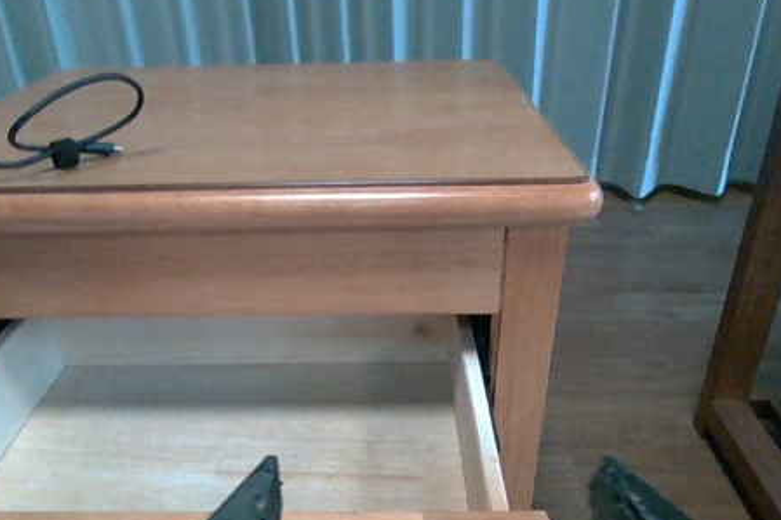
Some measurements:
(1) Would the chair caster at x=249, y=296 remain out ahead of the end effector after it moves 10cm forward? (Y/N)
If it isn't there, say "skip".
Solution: skip
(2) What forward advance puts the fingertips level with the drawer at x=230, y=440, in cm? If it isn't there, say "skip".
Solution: Around 31.3cm.
